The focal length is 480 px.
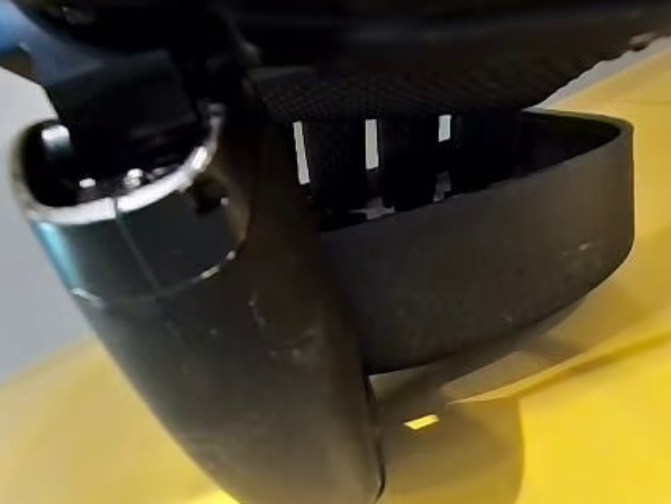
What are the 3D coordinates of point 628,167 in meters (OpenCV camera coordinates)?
(0.058, -0.017, 0.093)

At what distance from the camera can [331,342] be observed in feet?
0.220

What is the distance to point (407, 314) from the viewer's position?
8.1 cm

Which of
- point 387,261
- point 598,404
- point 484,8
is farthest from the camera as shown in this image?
point 598,404

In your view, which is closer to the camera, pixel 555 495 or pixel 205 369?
pixel 205 369

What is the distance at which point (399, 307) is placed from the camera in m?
0.080

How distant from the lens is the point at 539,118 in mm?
115

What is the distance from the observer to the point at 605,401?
105mm

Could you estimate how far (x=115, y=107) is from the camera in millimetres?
58

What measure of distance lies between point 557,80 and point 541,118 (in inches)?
1.80

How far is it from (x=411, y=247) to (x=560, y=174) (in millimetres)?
30

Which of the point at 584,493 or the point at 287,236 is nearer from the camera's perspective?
the point at 287,236

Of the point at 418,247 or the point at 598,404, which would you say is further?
the point at 598,404

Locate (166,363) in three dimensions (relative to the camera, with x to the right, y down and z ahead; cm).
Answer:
(-2.2, 1.4, 6.2)

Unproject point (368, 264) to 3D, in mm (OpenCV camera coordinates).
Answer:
(5, 2, 79)

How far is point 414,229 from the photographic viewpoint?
0.080m

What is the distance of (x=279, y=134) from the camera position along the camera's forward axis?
0.222ft

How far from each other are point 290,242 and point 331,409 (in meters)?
0.026

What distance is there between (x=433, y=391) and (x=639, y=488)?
5.1 cm

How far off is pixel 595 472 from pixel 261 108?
0.094 m

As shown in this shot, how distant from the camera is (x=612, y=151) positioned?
3.52 inches

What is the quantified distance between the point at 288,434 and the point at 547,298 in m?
0.052

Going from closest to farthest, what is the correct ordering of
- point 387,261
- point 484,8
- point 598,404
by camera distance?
1. point 484,8
2. point 387,261
3. point 598,404
